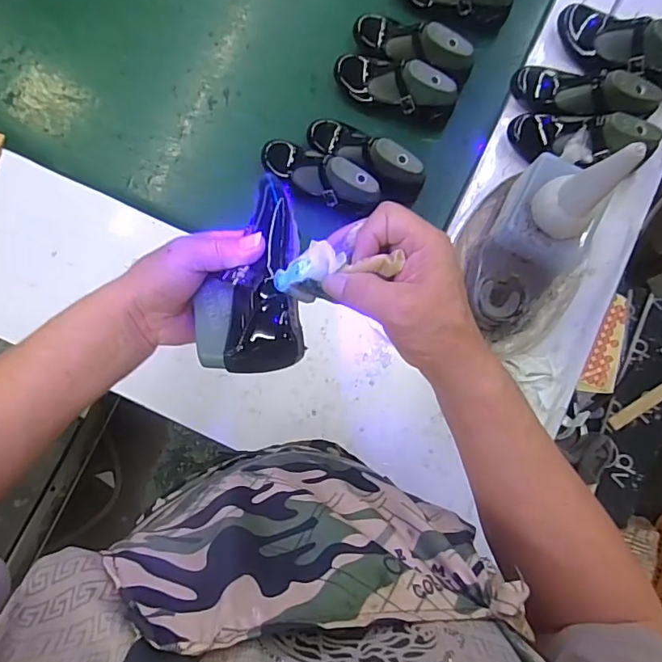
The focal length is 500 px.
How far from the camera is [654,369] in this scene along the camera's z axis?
0.84 metres

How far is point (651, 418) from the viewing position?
80.9 centimetres

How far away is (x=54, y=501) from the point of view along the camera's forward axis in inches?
50.69

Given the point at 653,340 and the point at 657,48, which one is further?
the point at 653,340

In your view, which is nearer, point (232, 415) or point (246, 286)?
point (246, 286)

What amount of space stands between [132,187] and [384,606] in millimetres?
747

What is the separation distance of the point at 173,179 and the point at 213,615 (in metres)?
0.72

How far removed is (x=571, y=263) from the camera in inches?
23.77

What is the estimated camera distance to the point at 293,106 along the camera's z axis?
2.664ft

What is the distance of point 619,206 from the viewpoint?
74.4 cm

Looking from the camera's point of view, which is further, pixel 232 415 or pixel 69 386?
pixel 232 415

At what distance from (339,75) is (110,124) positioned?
0.37 metres

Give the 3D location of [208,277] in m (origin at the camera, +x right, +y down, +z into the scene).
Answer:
(-0.096, -0.040, 0.390)

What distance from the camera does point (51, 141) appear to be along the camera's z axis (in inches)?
32.09

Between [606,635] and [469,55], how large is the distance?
759 millimetres

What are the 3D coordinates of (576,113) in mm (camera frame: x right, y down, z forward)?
(346, -304, 718)

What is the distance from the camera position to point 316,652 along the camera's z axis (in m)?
0.22

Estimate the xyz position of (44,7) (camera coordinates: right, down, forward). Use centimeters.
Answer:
(-47.3, -53.1, 85.3)

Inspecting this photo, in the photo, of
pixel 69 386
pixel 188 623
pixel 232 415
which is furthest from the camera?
pixel 232 415

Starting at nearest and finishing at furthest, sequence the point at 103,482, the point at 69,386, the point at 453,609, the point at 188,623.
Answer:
1. the point at 188,623
2. the point at 453,609
3. the point at 69,386
4. the point at 103,482

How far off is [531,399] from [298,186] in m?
0.45

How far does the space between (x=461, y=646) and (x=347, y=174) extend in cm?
61.3

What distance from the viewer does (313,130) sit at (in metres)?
0.78
